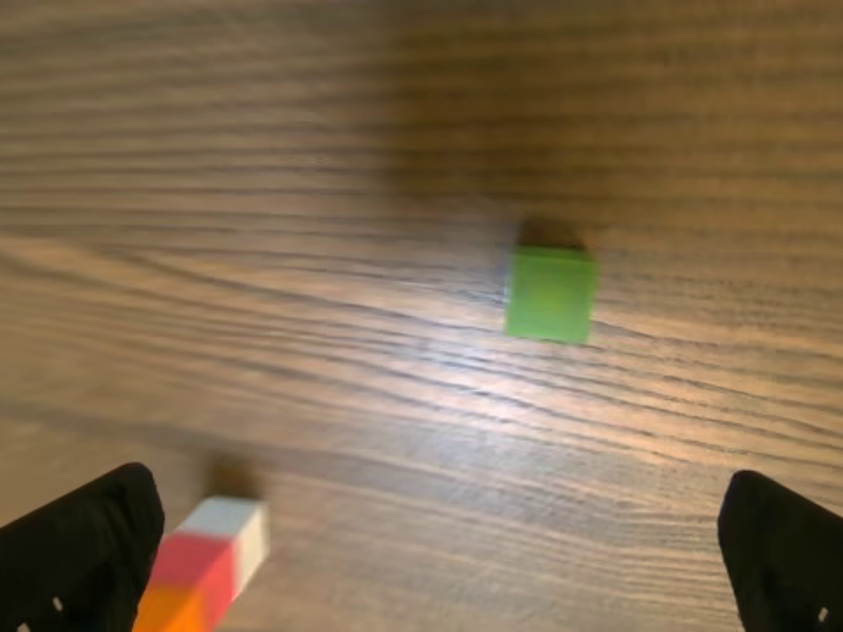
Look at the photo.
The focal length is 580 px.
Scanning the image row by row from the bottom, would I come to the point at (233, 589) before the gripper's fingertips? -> yes
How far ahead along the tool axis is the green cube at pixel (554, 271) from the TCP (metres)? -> about 0.112 meters
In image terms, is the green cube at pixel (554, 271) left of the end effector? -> no
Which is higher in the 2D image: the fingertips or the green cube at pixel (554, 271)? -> the green cube at pixel (554, 271)
